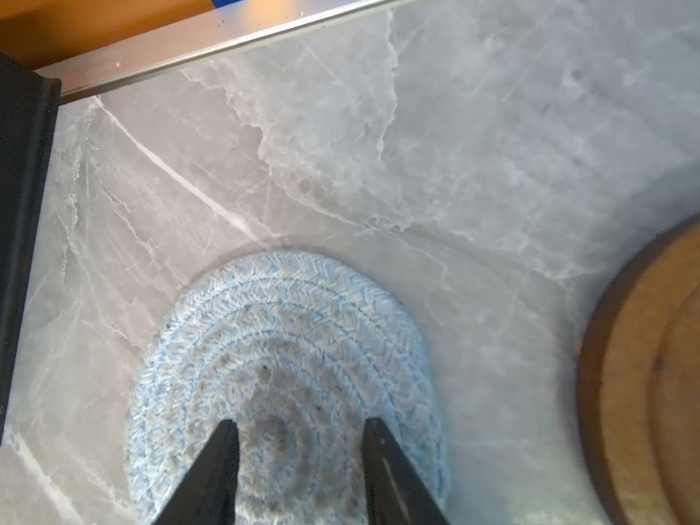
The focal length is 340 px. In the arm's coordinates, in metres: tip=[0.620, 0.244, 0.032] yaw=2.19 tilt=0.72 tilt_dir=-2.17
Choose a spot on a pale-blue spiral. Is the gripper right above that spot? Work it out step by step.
Pale-blue spiral: at (281, 368)
Where the gripper would land: (311, 428)
Error right in the image ≈ -0.009 m
Error up in the image ≈ 0.016 m
Image right, in the arm's axes = (cos(yaw), sin(yaw)) = (cos(2.19), sin(2.19)) = (-0.580, 0.814)
Image up, in the arm's axes = (-sin(yaw), cos(yaw)) = (-0.814, -0.580)
Move = error right · image right + error up · image up = -0.009 · (-0.580, 0.814) + 0.016 · (-0.814, -0.580) = (-0.008, -0.017) m
New position = tip + move = (0.620, 0.244) + (-0.008, -0.017) = (0.612, 0.227) m
Distance to move = √((-0.008)² + (-0.017)²) = 0.019 m
Lined up (within 0.02 m)? 0.019 < 0.02, so yes
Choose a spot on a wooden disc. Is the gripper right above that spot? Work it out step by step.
Wooden disc: at (698, 384)
Where the gripper would land: (311, 428)
Error right in the image ≈ 0.093 m
Error up in the image ≈ 0.017 m
Image right, in the arm's axes = (cos(yaw), sin(yaw)) = (cos(2.19), sin(2.19)) = (-0.580, 0.814)
Image up, in the arm's axes = (-sin(yaw), cos(yaw)) = (-0.814, -0.580)
Move = error right · image right + error up · image up = 0.093 · (-0.580, 0.814) + 0.017 · (-0.814, -0.580) = (-0.068, 0.066) m
New position = tip + move = (0.620, 0.244) + (-0.068, 0.066) = (0.552, 0.310) m
Distance to move = √((-0.068)² + 0.066²) = 0.095 m
Lined up (within 0.02 m)? 0.095 ≥ 0.02, so no
